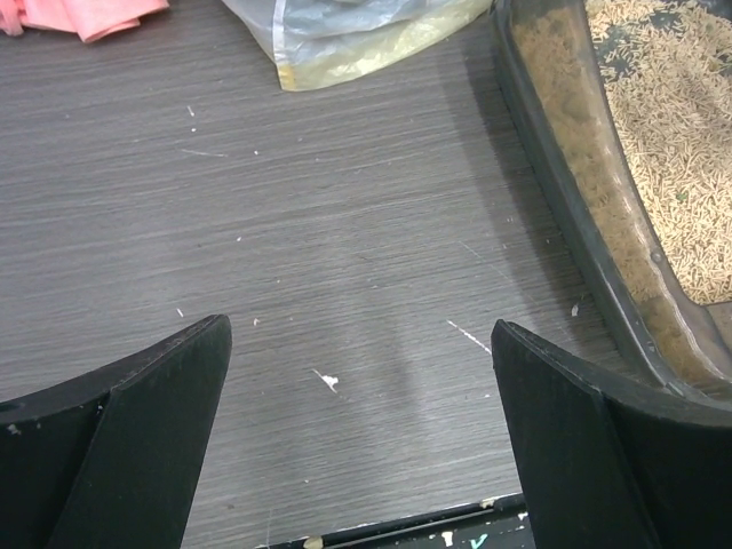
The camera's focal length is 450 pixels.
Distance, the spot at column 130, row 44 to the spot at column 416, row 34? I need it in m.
0.242 meters
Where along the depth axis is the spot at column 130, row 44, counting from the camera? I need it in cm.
37.4 centimeters
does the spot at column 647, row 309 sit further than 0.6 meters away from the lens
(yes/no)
no
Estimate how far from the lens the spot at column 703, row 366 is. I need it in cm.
24.2 centimeters
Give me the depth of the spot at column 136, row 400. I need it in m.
0.088 meters
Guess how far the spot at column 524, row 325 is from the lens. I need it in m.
0.330 meters
